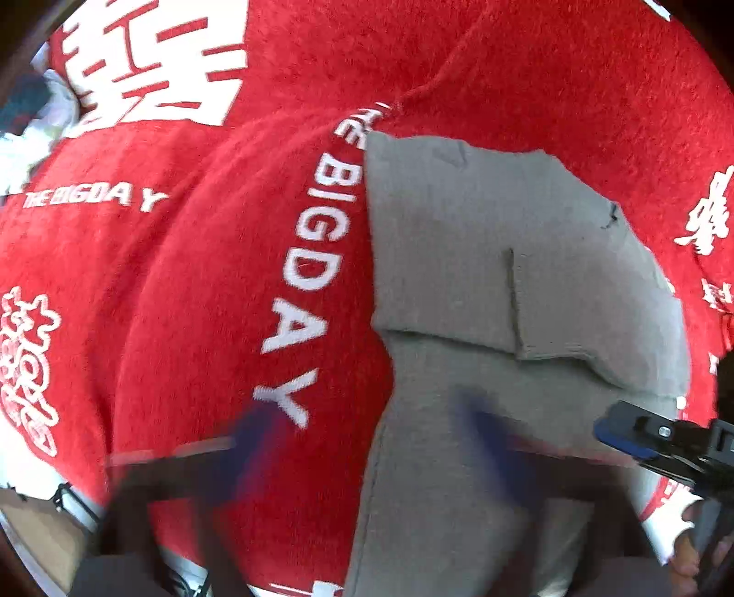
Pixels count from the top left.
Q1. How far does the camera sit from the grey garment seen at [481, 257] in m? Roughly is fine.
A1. 0.19 meters

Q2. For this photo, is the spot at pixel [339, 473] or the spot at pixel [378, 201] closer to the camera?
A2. The spot at pixel [339, 473]

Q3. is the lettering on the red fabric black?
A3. no, the lettering on the red fabric is white.

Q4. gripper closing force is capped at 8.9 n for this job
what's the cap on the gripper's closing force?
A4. the closing force is capped at 8.9 n.

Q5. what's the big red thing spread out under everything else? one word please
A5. blanket

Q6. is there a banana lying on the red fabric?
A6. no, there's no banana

